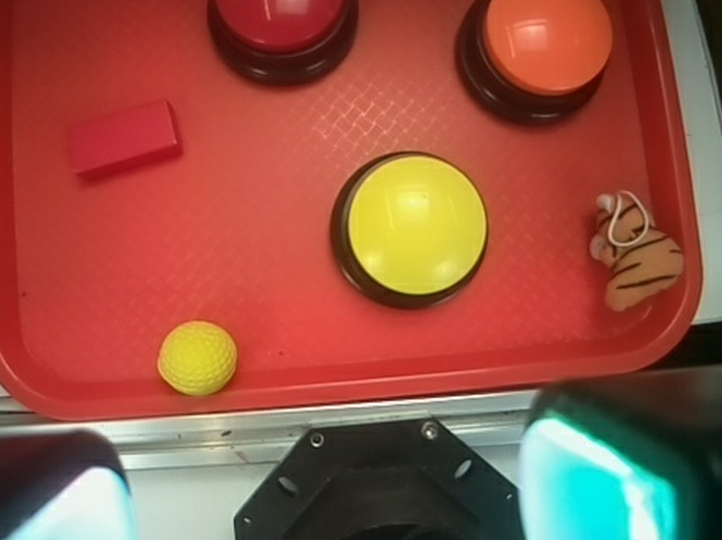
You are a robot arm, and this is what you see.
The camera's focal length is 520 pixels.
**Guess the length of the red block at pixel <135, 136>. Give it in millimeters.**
60 millimeters

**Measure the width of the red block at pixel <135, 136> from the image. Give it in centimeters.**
3.1 centimeters

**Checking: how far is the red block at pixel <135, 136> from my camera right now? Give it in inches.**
11.0 inches

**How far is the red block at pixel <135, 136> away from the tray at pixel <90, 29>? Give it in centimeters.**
7.7 centimeters

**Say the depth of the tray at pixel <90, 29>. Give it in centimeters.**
29.3 centimeters

